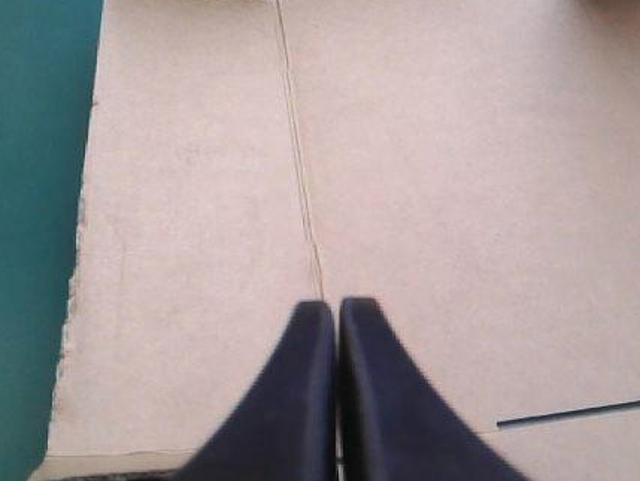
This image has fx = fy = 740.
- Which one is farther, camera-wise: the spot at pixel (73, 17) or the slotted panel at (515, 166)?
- Looks like the spot at pixel (73, 17).
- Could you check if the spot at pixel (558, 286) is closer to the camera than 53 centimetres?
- Yes.
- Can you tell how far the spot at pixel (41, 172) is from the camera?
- 36.4 centimetres, roughly.
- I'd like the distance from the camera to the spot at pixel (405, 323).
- 29.4 centimetres from the camera.
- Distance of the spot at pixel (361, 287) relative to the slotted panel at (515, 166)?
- Looks like 10.1 centimetres.
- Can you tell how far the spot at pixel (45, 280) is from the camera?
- The camera is 32.7 centimetres from the spot at pixel (45, 280).
